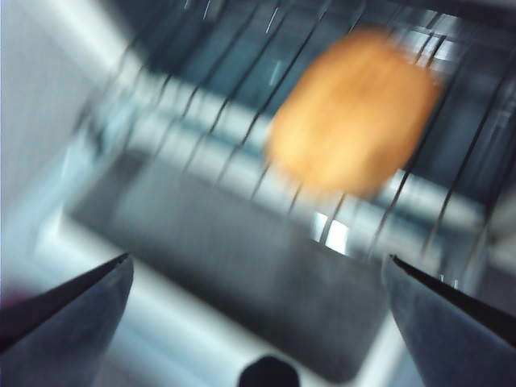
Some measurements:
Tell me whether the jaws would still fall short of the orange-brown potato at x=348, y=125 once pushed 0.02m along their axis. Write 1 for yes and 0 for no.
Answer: 1
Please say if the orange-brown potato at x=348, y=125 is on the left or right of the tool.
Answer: Right.
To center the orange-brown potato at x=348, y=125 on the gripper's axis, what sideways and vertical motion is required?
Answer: 0.036m to the right, 0.044m up.
